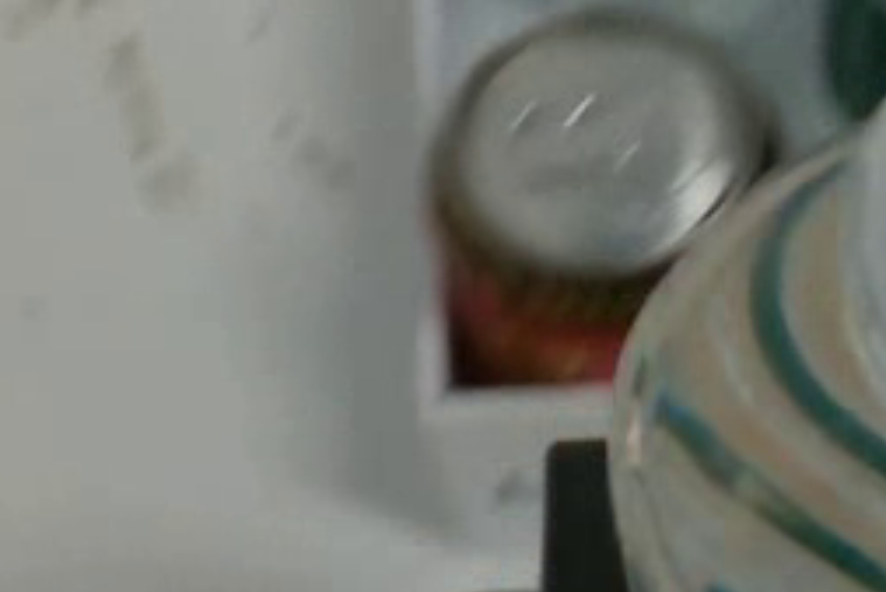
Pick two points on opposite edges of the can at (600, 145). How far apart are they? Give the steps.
Physical size ≈ 7.0 cm
Edge pixels: (451, 345), (684, 33)
Size in the image = sqrt((684 - 451)^2 + (345 - 33)^2) = 389 px
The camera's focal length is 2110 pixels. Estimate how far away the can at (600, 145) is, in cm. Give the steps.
Distance from the camera = focal length * physical size / size in the image = 2110 * 7.0 / 389 = 38.0 cm
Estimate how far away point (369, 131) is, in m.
0.496
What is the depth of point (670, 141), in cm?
36.0
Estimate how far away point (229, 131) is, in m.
0.499
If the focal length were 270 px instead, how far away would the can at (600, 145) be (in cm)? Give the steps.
Distance from the camera = focal length * physical size / size in the image = 270 * 7.0 / 389 = 4.9 cm
